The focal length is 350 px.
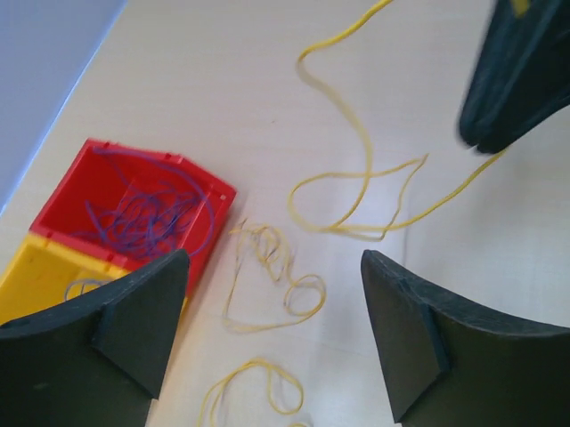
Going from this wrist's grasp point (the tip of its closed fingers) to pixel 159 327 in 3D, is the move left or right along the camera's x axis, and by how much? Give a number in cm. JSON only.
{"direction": "left", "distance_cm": 3.7}

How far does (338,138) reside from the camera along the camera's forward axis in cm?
39.4

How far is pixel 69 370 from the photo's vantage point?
6.9cm

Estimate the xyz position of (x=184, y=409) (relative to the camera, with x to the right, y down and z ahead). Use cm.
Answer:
(-9.5, 17.6, 31.8)

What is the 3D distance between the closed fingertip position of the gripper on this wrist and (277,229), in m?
0.22

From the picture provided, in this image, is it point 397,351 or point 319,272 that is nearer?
point 397,351

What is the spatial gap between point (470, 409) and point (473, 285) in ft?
0.85

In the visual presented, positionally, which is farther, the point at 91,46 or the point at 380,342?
the point at 91,46

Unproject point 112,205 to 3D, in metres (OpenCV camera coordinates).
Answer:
(-0.212, -0.016, 0.420)

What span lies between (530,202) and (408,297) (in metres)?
0.29

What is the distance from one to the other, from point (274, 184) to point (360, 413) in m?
0.24

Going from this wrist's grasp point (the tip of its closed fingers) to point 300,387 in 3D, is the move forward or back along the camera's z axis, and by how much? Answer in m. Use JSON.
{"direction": "forward", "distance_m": 0.150}

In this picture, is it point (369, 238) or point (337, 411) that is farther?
point (369, 238)

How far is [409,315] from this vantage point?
0.09 m

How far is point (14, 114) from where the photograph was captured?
20.11 inches

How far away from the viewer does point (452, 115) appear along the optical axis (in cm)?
36.7

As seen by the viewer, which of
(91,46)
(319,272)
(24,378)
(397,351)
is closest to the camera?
(24,378)

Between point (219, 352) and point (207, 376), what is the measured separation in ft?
0.08

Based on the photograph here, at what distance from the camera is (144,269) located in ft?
0.39

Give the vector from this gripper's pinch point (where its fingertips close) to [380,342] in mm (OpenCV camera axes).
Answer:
(38, 27, -29)

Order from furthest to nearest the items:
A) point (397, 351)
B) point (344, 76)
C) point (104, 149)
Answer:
1. point (344, 76)
2. point (104, 149)
3. point (397, 351)

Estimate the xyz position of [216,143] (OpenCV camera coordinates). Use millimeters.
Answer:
(-90, -95, 442)

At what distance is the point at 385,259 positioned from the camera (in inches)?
5.02

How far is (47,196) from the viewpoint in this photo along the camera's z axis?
0.49 m

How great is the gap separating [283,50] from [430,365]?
482 millimetres

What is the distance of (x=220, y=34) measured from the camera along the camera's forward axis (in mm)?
533

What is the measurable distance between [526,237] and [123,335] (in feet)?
1.07
